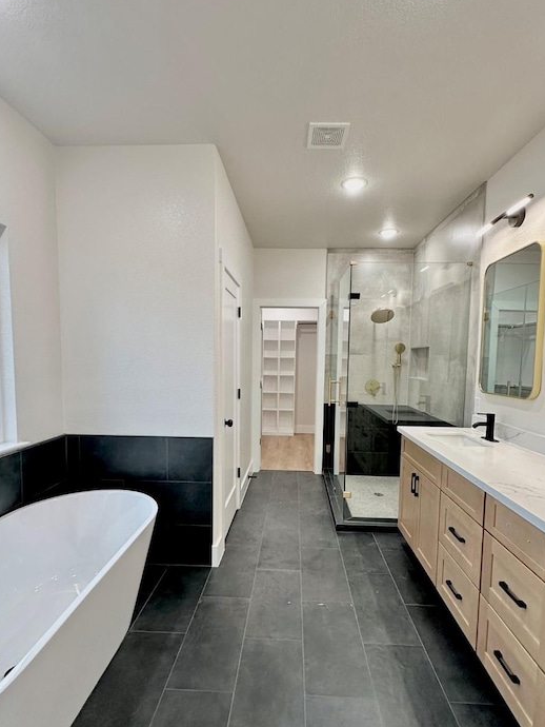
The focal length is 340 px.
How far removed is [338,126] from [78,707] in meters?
2.78

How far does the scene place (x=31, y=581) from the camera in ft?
5.57

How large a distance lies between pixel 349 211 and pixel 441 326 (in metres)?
1.37

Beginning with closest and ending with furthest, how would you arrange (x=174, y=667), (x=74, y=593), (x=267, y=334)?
(x=174, y=667) → (x=74, y=593) → (x=267, y=334)

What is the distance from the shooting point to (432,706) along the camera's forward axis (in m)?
1.27

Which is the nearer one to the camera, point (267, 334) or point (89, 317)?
point (89, 317)

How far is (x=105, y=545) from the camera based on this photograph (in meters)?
1.92

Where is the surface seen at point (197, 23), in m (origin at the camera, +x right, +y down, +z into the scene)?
(-0.29, -1.29, 1.40)

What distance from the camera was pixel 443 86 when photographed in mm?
1663

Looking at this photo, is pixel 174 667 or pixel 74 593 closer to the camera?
pixel 174 667

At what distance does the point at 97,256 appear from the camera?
2.24 m

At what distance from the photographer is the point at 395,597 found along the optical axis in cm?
189

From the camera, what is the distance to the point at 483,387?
2.37 meters

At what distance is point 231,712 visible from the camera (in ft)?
4.09

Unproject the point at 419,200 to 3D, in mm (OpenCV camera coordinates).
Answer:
(1192, -1299, 2840)

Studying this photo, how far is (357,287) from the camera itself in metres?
3.74

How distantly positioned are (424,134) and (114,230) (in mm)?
1924

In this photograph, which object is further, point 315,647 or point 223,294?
point 223,294

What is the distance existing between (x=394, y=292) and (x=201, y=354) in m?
2.67

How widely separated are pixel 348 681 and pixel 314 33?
2657mm

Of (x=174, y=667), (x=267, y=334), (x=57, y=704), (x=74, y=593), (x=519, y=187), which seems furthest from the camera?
(x=267, y=334)

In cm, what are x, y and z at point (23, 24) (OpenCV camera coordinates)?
(-97, -131, 144)

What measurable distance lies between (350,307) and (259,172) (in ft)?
5.48
